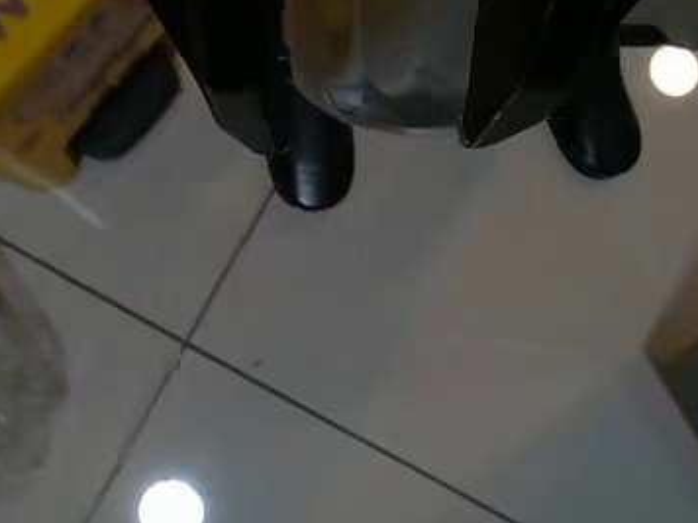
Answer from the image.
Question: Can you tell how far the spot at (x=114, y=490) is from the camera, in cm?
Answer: Looks like 60.1 centimeters.

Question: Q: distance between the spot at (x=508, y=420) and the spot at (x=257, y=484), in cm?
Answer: I get 20.9 centimeters.

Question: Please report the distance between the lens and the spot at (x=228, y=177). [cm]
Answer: 62.3 centimeters from the camera.

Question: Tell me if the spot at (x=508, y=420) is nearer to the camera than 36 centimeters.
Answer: Nope.

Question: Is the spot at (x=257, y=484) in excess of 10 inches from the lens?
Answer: Yep.

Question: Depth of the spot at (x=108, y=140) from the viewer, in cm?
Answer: The depth is 56.5 centimeters.

